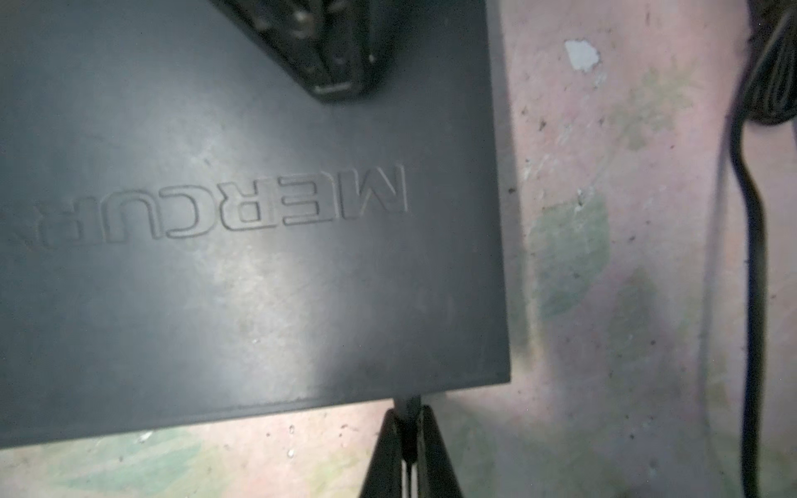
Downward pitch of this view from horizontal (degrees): 87
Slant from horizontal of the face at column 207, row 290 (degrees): 2
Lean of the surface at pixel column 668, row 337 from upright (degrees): 90
